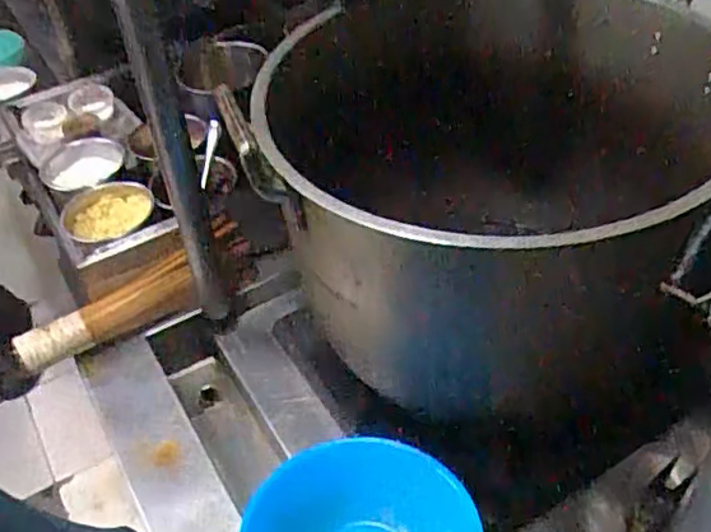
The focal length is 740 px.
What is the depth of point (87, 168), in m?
1.032
